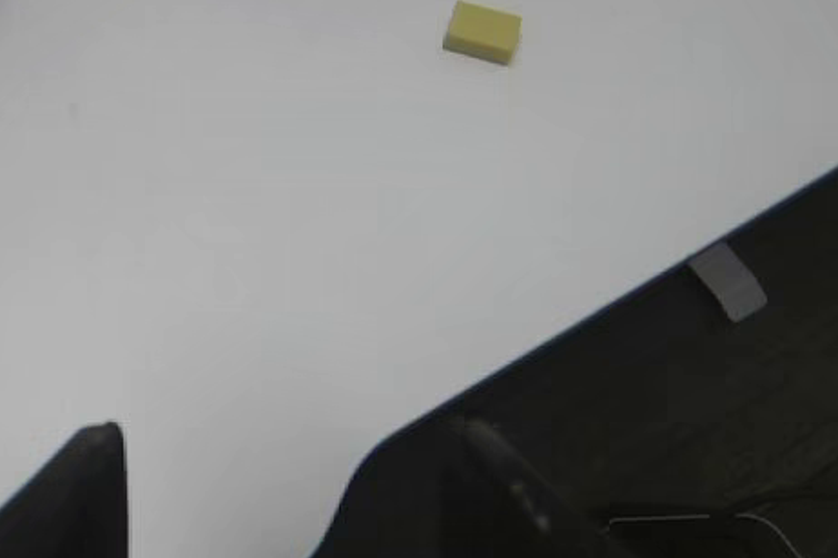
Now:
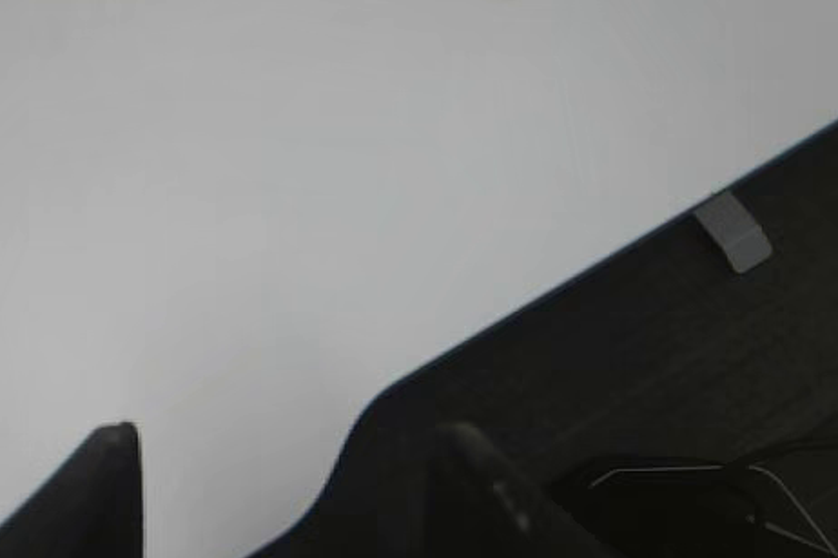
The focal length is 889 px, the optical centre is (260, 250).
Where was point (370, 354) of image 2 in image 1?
[367, 408]
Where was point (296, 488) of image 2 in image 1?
[297, 537]
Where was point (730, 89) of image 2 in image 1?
[703, 158]
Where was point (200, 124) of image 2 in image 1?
[207, 190]
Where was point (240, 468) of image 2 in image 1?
[244, 518]
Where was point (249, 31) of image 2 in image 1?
[253, 103]
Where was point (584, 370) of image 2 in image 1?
[584, 419]
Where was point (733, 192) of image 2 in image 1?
[728, 243]
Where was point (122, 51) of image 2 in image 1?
[134, 122]
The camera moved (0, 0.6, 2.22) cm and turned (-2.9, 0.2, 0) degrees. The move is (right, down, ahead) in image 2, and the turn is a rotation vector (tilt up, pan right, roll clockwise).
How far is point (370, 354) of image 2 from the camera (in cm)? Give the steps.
Same point in image 1: (367, 408)
Lens distortion: small
With the camera's turn undone = (367, 408) rotated by (2.9, -0.2, 0) degrees = (363, 362)
Shift in y = 362 - 354 = 8 px, too small to triangulate
Estimated depth ≈ 32.4 cm
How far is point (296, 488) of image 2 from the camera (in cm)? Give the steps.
Same point in image 1: (297, 537)
Lens distortion: small
With the camera's turn undone = (297, 537) rotated by (2.9, -0.2, 0) degrees = (293, 488)
Shift in x = 293 - 296 = -3 px, too small to triangulate
Estimated depth ≈ 30.6 cm
